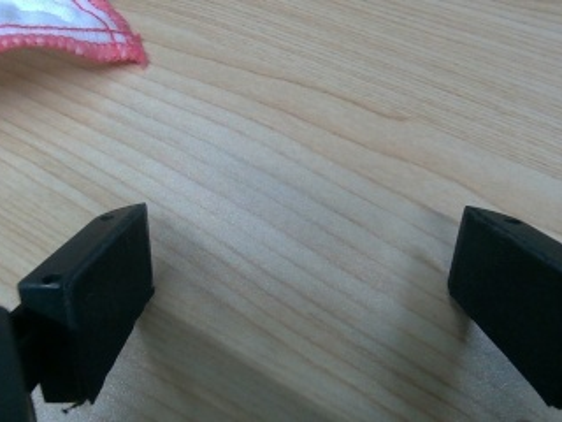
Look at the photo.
How far off is the surface at (246, 204) from whoever took this picture (centimeters)? Tell me briefly. -> Estimated at 11.3 centimetres.
In terms of distance to the camera, which is greater: the surface at (187, 162) or the surface at (396, 400)? Tell me briefly. -> Probably the surface at (187, 162).
How far is the surface at (187, 162) from the surface at (359, 120) (centimeters)? Tell me briefly. -> approx 5.9 centimetres
